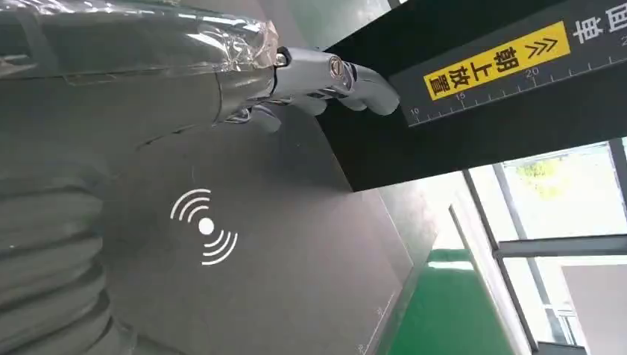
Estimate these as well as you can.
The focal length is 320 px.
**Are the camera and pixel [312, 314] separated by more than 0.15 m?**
Yep

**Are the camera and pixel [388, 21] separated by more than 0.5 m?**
Nope

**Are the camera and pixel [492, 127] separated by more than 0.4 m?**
Nope

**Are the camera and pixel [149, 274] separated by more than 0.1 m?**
Yep

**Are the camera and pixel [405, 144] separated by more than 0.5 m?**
Nope

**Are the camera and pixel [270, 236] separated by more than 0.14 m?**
Yep

